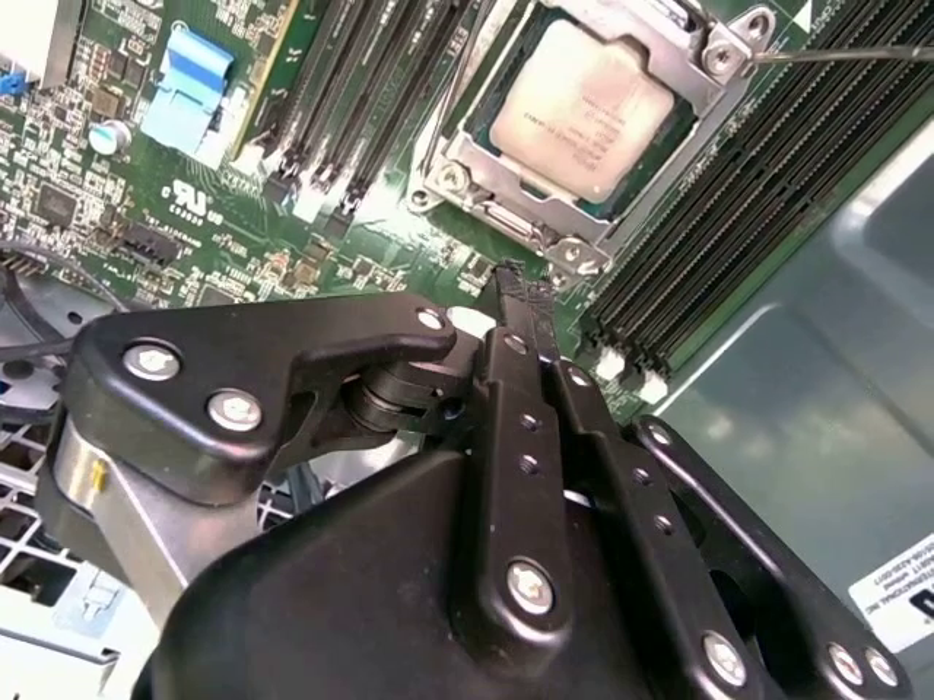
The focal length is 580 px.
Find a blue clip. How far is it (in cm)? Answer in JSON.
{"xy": [188, 83], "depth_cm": 16.8}
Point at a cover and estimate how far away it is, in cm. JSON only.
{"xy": [472, 142], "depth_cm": 17.3}
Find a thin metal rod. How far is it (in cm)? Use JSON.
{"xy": [847, 56], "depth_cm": 13.0}
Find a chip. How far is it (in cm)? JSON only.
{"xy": [585, 105], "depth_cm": 16.6}
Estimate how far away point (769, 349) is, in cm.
19.2
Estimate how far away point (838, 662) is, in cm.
7.9
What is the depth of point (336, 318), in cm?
9.9
